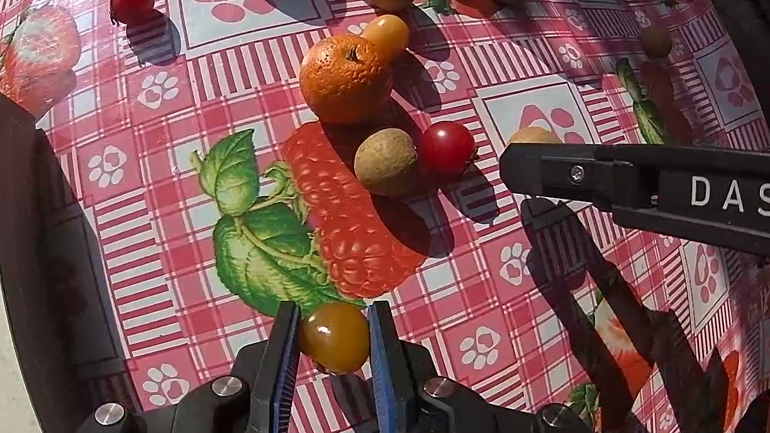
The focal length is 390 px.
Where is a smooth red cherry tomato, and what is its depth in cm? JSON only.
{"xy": [446, 146], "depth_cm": 14.6}
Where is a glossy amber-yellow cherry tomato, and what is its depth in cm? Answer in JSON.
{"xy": [334, 337], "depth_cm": 10.8}
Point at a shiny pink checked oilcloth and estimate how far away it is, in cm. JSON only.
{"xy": [457, 287], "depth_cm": 15.4}
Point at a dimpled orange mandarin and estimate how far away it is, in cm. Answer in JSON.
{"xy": [345, 79], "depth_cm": 13.3}
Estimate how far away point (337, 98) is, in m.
0.14
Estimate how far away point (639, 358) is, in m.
0.16
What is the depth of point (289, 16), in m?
0.17
